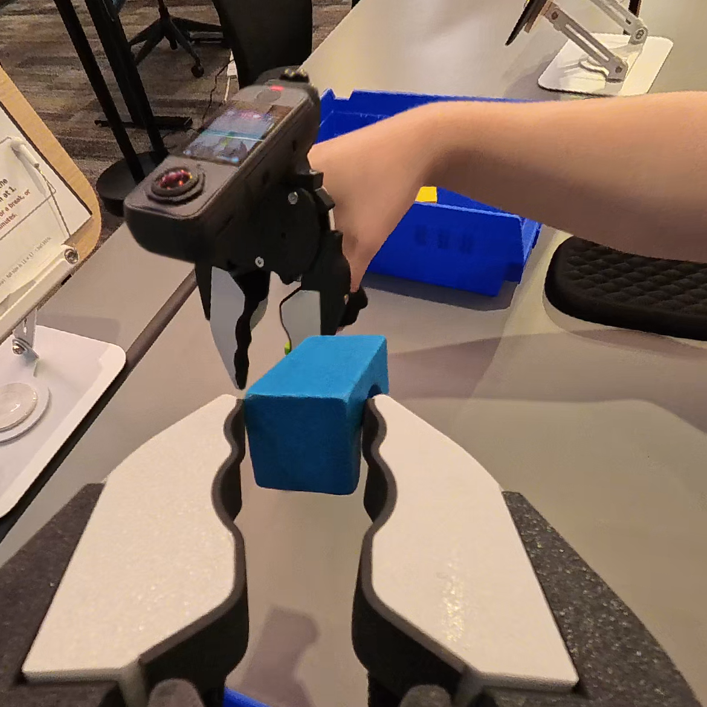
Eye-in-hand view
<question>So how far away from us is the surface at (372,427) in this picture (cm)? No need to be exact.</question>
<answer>Approximately 12 cm.</answer>
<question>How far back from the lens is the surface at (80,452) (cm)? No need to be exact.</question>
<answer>Roughly 43 cm from the viewpoint.</answer>
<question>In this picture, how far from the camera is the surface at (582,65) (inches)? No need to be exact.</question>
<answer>That's 38 in.</answer>
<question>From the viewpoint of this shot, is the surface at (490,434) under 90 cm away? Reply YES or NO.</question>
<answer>YES</answer>
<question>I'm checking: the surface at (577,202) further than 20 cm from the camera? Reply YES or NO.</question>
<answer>YES</answer>
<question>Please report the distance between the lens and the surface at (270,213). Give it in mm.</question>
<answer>279 mm from the camera.</answer>
